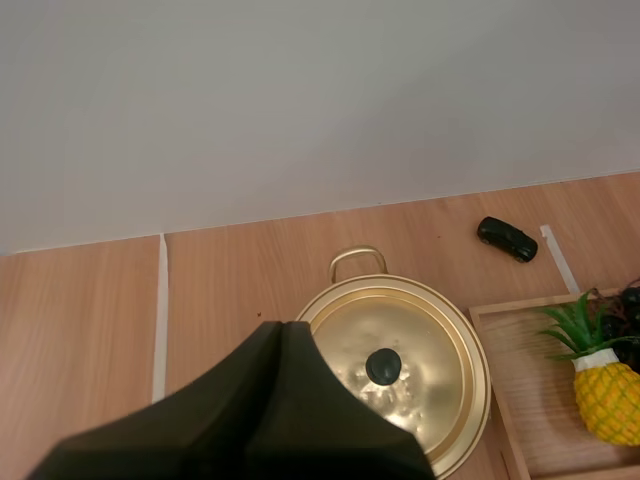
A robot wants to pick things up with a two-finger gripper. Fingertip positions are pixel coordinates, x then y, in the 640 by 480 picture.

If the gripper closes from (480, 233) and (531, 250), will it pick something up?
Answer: No

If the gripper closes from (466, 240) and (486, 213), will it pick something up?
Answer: No

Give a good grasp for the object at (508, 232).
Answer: [[469, 228], [541, 257]]

